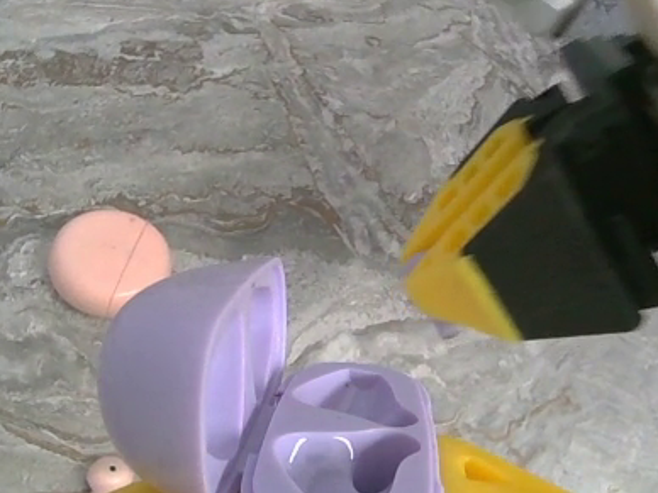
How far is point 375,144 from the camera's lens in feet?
1.351

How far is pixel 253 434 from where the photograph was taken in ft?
0.247

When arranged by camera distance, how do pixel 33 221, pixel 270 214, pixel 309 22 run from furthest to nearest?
pixel 309 22, pixel 270 214, pixel 33 221

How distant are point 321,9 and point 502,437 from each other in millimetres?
320

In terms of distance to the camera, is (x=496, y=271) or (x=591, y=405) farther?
(x=591, y=405)

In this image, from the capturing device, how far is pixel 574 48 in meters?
0.222

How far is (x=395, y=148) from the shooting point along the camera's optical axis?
418mm

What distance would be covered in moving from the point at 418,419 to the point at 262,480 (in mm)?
22

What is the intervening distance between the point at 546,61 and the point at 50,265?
0.458 m

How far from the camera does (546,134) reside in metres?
0.190

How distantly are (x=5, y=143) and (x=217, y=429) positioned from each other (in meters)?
0.286

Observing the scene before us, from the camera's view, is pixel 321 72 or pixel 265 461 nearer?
pixel 265 461

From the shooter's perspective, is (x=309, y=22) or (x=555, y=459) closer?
(x=555, y=459)

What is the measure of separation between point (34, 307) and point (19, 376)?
0.100ft

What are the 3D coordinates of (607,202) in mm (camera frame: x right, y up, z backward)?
(77, 12, -184)

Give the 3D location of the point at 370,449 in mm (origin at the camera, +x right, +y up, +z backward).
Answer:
(5, -23, -75)

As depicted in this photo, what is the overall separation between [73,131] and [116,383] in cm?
29.1

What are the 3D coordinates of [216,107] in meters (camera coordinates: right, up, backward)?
(-0.064, 0.079, -0.375)

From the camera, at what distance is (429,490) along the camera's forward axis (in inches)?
2.55

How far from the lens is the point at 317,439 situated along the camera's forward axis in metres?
0.074

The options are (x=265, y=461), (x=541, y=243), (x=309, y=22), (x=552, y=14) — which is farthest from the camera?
(x=309, y=22)

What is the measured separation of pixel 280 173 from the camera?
0.366 metres

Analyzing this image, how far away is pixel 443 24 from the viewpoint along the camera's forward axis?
0.536 metres
